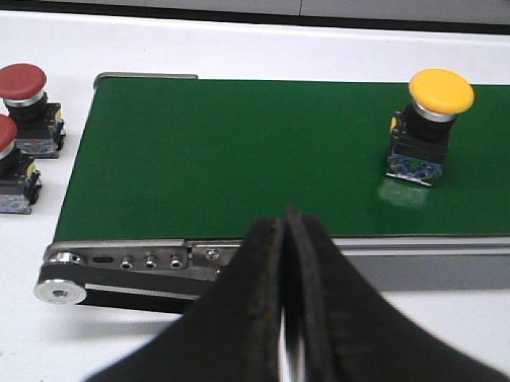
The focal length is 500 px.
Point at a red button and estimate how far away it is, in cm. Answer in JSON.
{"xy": [18, 81], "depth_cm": 36.8}
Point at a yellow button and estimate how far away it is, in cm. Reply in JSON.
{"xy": [439, 89], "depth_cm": 30.5}
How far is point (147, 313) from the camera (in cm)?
33.4
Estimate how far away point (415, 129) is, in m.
0.322
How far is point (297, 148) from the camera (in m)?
0.356
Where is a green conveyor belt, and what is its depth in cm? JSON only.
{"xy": [183, 158], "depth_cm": 34.0}
